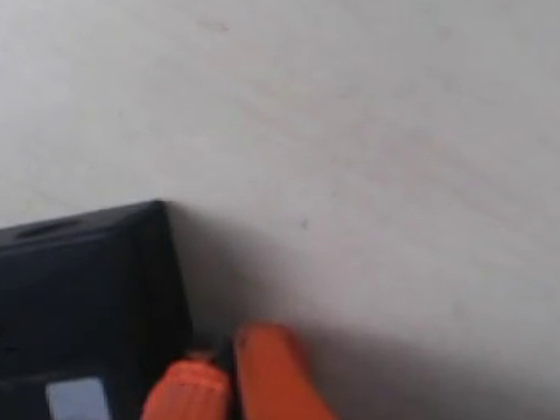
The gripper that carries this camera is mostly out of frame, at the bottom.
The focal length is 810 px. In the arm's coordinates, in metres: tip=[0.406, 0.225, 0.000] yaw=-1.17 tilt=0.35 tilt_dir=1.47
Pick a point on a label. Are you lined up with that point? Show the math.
Label: at (83, 419)
Spot straight below the gripper: (258, 374)
Offset right in the image ≈ -0.015 m
Offset up in the image ≈ 0.005 m, ignoring height (the point only appears below the landing spot because of the viewpoint)
Image right, in the arm's axes = (cos(yaw), sin(yaw)) = (cos(-1.17), sin(-1.17)) = (0.390, -0.921)
Image up, in the arm's axes = (-sin(yaw), cos(yaw)) = (0.921, 0.390)
Move = offset right · image right + offset up · image up = -0.015 · (0.390, -0.921) + 0.005 · (0.921, 0.390) = (-0.001, 0.016) m
Target = tip + move = (0.406, 0.225) + (-0.001, 0.016) = (0.405, 0.241) m
Length of the move = √((-0.001)² + 0.016²) = 0.016 m
Lined up (within 0.02 m)? 0.016 < 0.02, so yes
